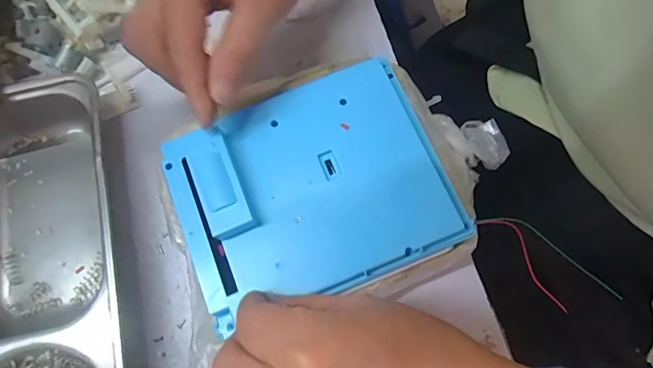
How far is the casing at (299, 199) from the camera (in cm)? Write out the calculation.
Opposite edges: (189, 251), (435, 150)
Physical size ≈ 15.5 cm
Size in the image = √((435 − 189)² + (251 − 150)²) = 266 px
Focal length ≈ 430 px
Distance = focal length × physical size / size in the image = 430 × 15.5 / 266 = 25.1 cm
